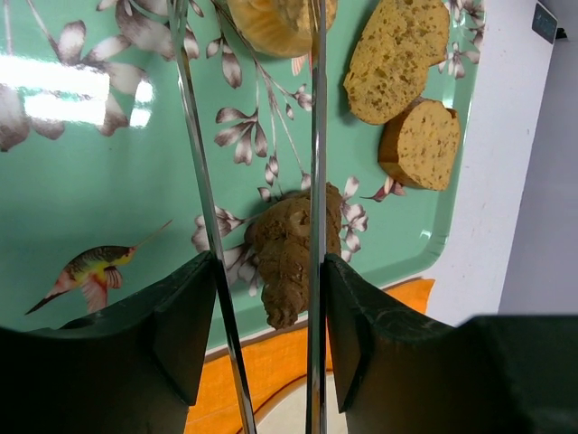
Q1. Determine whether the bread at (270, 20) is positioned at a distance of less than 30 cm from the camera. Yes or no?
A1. Yes.

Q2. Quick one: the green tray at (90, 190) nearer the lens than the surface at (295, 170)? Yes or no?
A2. Yes.

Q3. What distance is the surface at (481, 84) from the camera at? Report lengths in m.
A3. 0.440 m.

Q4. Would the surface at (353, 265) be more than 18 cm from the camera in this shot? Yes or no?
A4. Yes.

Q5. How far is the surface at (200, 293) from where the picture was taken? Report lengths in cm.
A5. 12.1 cm.

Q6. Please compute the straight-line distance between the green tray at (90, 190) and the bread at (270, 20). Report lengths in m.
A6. 0.131 m.

